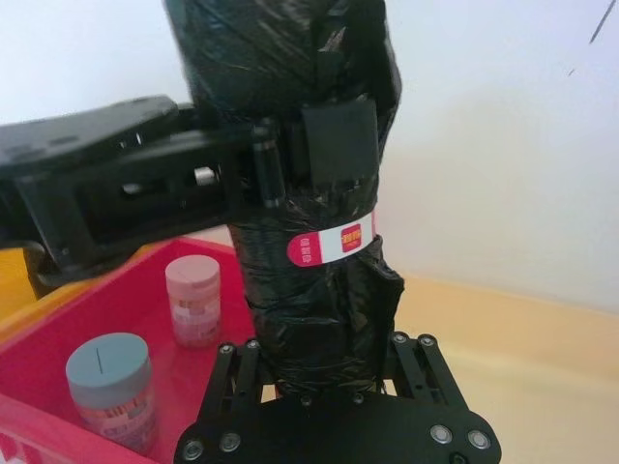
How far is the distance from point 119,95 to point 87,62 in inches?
2.15

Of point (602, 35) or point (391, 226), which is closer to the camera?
point (602, 35)

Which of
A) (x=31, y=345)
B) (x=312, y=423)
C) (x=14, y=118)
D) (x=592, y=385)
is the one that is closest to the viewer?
(x=312, y=423)

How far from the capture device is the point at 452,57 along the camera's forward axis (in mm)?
344

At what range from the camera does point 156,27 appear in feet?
1.379

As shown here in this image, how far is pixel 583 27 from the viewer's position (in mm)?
308

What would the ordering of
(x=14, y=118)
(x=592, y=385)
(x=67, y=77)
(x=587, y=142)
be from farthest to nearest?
(x=14, y=118)
(x=67, y=77)
(x=592, y=385)
(x=587, y=142)

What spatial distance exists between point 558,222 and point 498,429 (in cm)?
20.3

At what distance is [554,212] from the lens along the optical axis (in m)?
0.369

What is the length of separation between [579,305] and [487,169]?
0.178 meters

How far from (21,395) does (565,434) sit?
43.9 cm

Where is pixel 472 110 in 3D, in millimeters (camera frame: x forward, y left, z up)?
(356, -153, 115)

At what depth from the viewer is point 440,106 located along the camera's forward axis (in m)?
0.363

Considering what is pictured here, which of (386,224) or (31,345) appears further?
(386,224)

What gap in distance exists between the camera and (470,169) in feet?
1.238

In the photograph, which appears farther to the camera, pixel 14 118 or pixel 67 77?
pixel 14 118

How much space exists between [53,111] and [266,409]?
0.566 m

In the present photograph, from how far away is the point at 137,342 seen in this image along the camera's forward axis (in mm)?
266

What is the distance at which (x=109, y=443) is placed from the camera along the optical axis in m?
0.212

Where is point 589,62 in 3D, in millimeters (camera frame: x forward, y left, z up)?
(316, -235, 143)

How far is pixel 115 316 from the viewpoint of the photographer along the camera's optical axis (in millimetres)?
366

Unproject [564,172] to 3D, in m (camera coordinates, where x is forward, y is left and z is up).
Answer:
(0.353, -0.239, 0.056)

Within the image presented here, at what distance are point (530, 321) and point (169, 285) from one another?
34.8 cm
